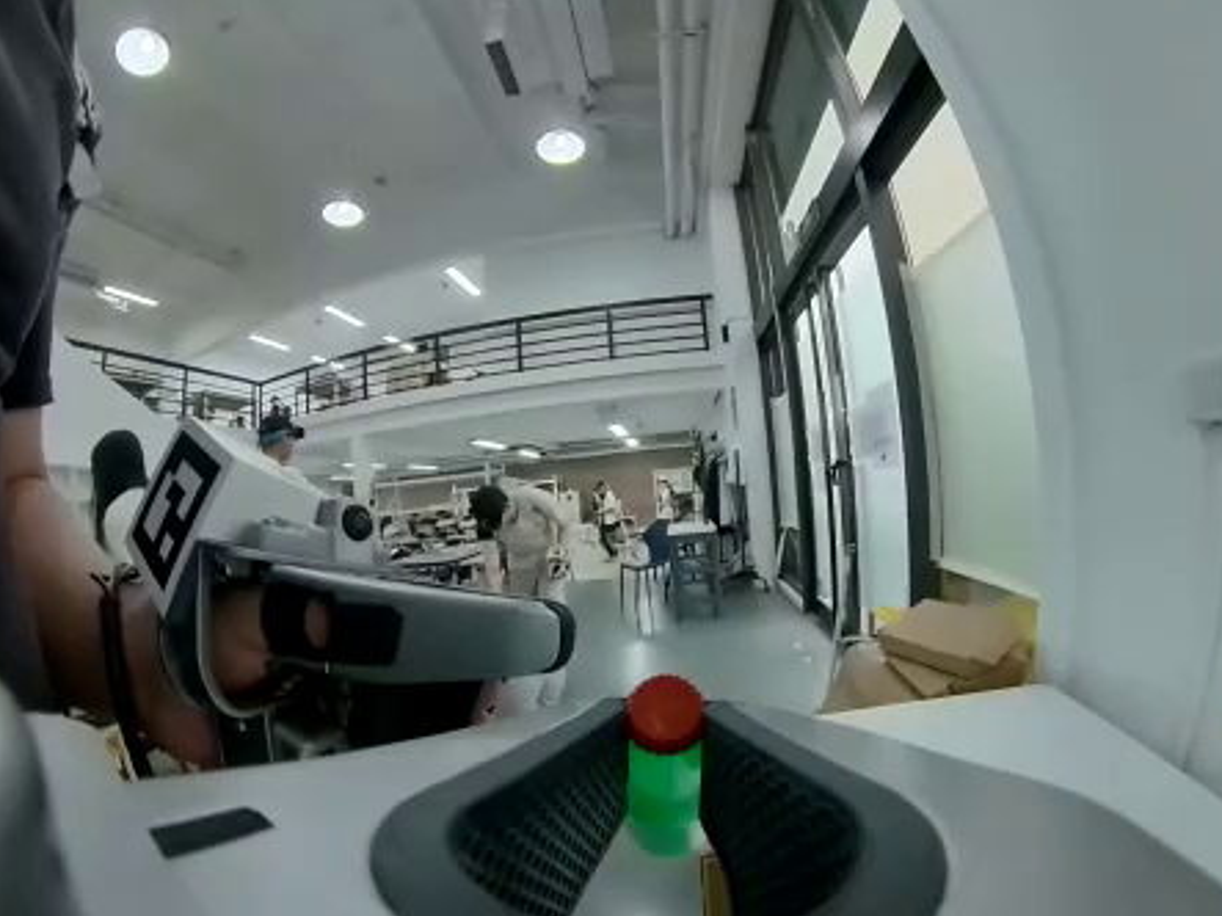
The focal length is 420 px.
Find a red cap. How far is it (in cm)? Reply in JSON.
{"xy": [663, 707], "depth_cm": 10.1}
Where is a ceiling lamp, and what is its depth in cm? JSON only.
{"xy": [558, 147], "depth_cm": 361.3}
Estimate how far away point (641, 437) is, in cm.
571.0
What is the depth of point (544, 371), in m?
5.130
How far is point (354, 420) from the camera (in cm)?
504.7
